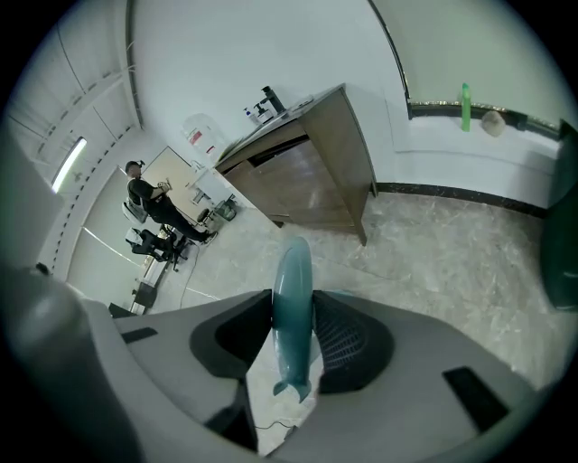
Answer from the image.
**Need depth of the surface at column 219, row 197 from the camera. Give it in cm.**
200.6 centimetres.

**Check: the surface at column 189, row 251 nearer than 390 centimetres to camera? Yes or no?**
Yes.

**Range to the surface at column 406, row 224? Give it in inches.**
27.3 inches.

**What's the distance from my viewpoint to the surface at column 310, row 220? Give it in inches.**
31.0 inches.

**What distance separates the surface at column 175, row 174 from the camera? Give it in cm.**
244.3 centimetres.

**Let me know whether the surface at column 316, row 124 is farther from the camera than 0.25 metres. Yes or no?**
Yes.

